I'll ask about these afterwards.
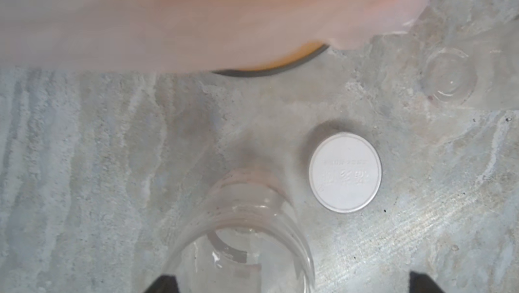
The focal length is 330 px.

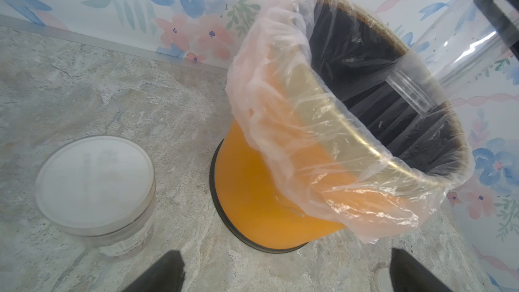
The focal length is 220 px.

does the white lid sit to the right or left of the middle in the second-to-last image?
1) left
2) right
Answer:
2
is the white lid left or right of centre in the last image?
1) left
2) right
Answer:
1
